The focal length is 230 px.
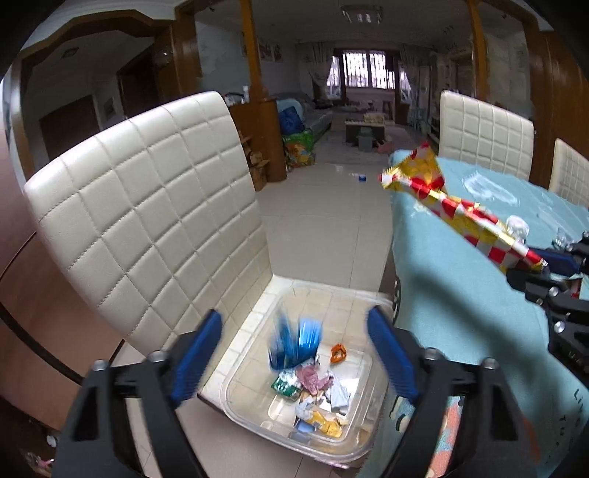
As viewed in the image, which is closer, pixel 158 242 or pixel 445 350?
pixel 445 350

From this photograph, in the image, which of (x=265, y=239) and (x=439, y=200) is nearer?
(x=439, y=200)

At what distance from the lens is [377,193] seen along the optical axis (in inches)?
74.16

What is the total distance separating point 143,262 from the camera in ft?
0.869

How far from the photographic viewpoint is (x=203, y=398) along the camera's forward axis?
1.355ft

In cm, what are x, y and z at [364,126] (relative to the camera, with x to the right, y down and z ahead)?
(97.4, -172.6, 271.3)

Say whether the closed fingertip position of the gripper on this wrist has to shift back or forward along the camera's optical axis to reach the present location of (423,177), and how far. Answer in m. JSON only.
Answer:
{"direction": "forward", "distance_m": 0.029}

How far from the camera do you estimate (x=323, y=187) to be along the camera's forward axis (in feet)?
6.755

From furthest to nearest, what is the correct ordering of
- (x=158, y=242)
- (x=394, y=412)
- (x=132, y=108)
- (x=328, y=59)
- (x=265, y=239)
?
(x=328, y=59) > (x=132, y=108) > (x=265, y=239) > (x=158, y=242) > (x=394, y=412)

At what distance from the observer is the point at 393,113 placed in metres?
4.466

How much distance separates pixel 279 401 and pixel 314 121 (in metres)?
3.566

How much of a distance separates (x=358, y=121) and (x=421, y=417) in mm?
3420

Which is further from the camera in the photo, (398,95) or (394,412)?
(398,95)

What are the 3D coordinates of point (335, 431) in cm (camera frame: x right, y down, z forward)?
(7.2, 32.1, 29.8)

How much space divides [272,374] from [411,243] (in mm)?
348

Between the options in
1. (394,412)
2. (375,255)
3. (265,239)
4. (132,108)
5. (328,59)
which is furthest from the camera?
(328,59)

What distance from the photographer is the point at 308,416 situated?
0.315 metres

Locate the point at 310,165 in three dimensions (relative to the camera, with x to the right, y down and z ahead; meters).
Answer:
(0.180, -0.989, 2.527)

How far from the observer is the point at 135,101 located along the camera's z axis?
2.000 m

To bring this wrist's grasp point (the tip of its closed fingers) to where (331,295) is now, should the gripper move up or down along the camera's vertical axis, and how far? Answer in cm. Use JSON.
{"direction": "down", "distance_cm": 4.6}

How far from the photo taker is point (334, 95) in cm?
465.8

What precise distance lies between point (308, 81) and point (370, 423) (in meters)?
6.215

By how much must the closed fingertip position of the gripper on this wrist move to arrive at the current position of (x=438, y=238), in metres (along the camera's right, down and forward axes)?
(0.181, -0.049, 0.114)

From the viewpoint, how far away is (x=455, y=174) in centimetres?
39.4

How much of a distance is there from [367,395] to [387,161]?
2.754 metres

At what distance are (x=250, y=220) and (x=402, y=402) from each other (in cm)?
43.5

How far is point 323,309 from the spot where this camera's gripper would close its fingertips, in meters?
0.310
